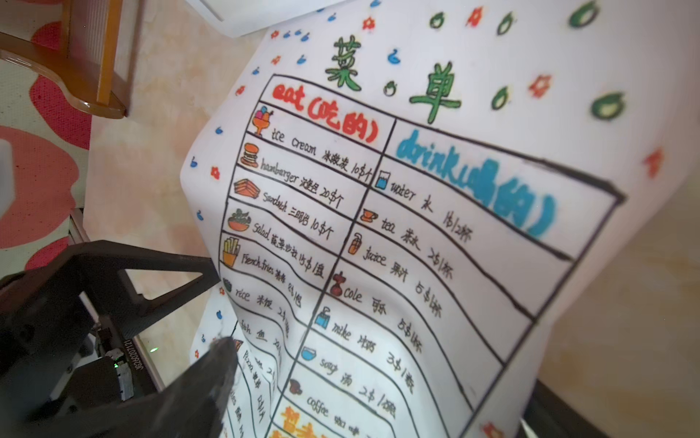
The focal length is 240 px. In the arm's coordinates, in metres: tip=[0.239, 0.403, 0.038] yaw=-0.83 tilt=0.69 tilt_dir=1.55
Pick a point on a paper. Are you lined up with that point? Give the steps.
Paper: at (434, 154)
Where the gripper would land if it went straight down: (368, 336)
Error right in the image: about 0.025 m
Error up in the image: about 0.072 m
Image right, in the arm's axes = (cos(yaw), sin(yaw)) = (cos(-0.83), sin(-0.83)) = (0.675, -0.738)
Image up, in the arm's axes = (-sin(yaw), cos(yaw)) = (0.738, 0.675)
Move = error right * image right + error up * image up = 0.025 * (0.675, -0.738) + 0.072 * (0.738, 0.675) = (0.070, 0.030) m
Goal = tip + move = (0.239, 0.403) + (0.070, 0.030) = (0.309, 0.433) m
Length of the move = sqrt(0.070^2 + 0.030^2) = 0.076 m
Lined up (within 0.02 m)? 0.076 >= 0.02, so no
